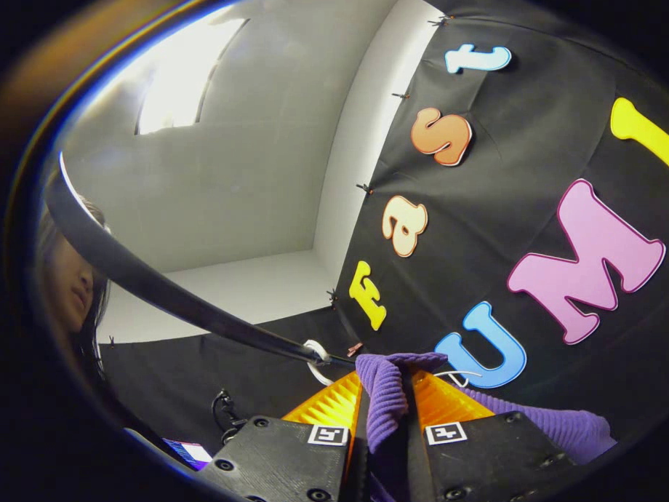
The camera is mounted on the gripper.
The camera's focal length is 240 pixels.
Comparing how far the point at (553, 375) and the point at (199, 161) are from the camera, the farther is the point at (199, 161).
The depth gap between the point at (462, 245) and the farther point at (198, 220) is 52.4 inches.
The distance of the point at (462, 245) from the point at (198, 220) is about 83.4 inches.
